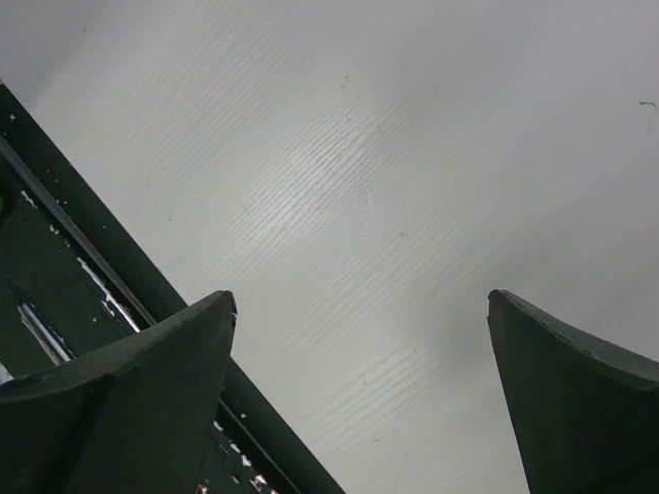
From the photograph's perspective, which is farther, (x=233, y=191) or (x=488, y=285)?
(x=233, y=191)

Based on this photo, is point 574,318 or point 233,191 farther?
point 233,191

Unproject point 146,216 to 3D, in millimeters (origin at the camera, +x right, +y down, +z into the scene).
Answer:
(-131, -22, 333)

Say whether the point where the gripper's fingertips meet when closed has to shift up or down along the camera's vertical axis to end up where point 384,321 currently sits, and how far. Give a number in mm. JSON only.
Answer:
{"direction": "down", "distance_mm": 32}

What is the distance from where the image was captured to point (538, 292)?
0.863ft

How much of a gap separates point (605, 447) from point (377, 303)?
0.715 ft

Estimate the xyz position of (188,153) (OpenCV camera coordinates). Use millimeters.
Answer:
(-97, -65, 319)

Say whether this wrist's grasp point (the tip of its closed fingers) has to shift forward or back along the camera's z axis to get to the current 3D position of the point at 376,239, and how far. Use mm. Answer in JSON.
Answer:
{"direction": "forward", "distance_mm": 139}

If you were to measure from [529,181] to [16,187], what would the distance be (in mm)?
372

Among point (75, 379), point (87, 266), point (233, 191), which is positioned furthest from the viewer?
point (87, 266)

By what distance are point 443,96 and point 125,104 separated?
224mm

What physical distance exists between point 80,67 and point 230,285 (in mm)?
193

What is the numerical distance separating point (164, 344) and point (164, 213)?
0.245 metres

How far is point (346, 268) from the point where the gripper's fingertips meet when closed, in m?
0.146

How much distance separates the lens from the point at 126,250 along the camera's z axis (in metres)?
0.341

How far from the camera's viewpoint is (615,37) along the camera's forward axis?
0.240m

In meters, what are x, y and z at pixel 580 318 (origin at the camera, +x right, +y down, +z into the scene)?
(0.152, 0.043, 0.257)

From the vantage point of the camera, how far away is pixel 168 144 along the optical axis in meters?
0.322

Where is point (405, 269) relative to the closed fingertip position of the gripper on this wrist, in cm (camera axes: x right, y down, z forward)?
(3.9, -0.3, 13.5)

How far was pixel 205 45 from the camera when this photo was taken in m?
0.308

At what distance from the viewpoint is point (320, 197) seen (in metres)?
0.295

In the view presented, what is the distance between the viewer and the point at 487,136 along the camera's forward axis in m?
0.263

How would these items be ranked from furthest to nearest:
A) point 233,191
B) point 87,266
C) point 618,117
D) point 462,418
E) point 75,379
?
point 87,266
point 233,191
point 462,418
point 618,117
point 75,379

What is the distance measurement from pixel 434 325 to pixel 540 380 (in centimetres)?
18.1

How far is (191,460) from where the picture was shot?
0.380ft

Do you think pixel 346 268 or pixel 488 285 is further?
pixel 346 268

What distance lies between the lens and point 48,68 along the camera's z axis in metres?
0.344
